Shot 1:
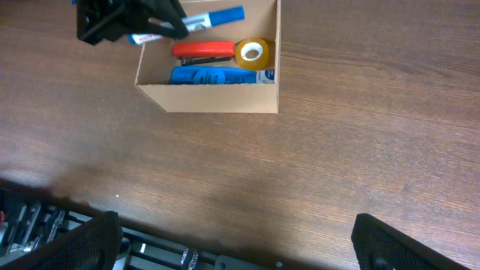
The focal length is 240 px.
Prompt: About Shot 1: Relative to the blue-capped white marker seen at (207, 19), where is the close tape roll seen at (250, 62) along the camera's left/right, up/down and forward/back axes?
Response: right: 5.7 centimetres, then down: 1.3 centimetres, then forward: 12.4 centimetres

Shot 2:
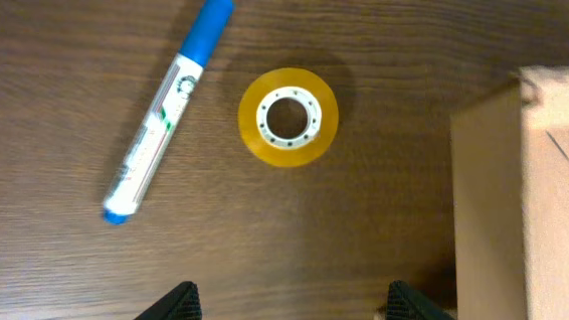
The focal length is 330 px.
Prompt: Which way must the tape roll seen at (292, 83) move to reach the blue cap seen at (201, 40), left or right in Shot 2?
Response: left

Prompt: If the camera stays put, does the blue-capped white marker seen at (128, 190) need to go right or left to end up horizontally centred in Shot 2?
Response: right

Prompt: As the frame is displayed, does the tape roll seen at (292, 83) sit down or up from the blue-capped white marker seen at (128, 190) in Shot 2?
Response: up

